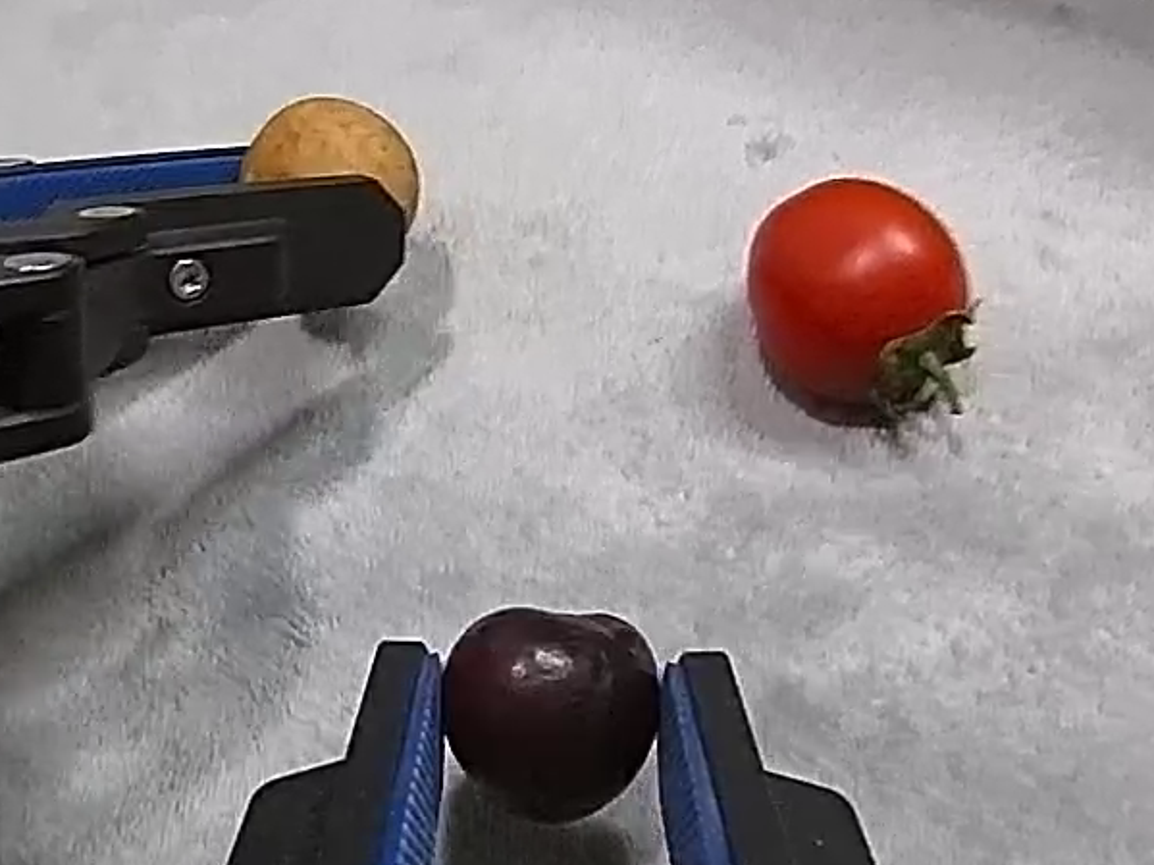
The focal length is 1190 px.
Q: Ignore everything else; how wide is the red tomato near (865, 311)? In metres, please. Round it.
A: 0.03 m
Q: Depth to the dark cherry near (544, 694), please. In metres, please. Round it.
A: 0.12 m
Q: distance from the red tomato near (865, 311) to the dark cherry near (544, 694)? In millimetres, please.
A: 72 mm
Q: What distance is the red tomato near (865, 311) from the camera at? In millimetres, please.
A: 156 mm
